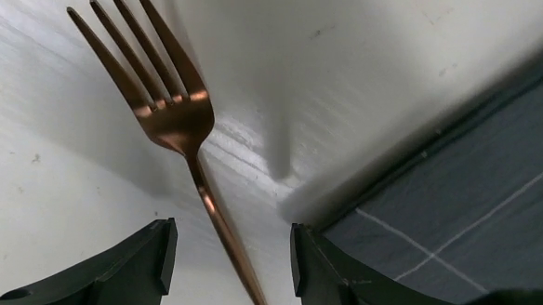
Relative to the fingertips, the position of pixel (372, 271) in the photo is lower.
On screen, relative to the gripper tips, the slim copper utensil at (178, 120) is higher.
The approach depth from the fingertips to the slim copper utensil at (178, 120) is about 0.020 metres.
